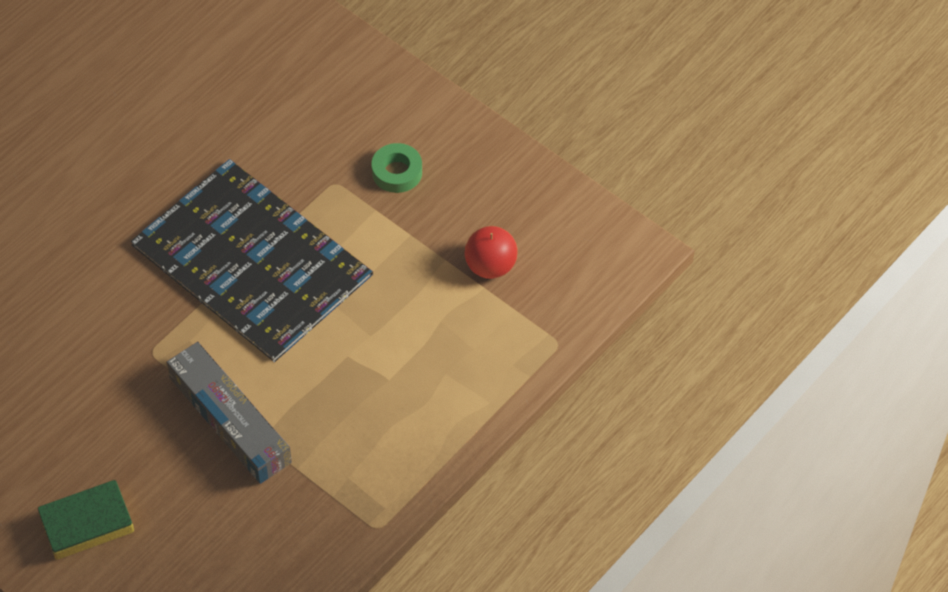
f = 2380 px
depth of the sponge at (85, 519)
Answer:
~2.60 m
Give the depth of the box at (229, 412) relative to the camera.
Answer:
~2.65 m
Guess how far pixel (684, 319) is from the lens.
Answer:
~3.77 m
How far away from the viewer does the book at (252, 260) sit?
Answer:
~2.80 m
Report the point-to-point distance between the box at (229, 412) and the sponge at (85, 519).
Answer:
~0.20 m
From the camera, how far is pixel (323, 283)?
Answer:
~2.78 m
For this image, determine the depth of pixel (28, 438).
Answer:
~2.68 m
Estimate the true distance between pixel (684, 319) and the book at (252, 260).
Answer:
~1.14 m
